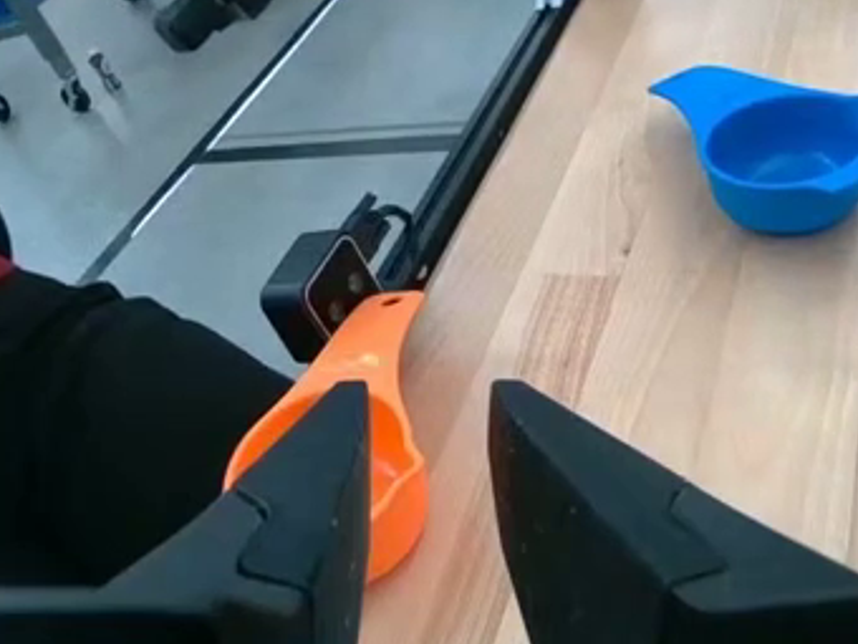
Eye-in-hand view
Operator question: is the light blue cup at column 786, row 137 on the right of the gripper?
A: No
B: Yes
Answer: B
Which way should the end effector shift to line up with the orange measuring cup at column 359, row 357, left or right?
A: left
B: right
Answer: A
In the approach direction, what's the distance between the fingertips and the light blue cup at column 786, row 137?
A: 25.3 centimeters
B: 46.0 centimeters
Answer: A
Would the gripper still be short of the orange measuring cup at column 359, row 357 after advancing 40 centimeters in the direction it points?
A: Yes
B: No
Answer: B
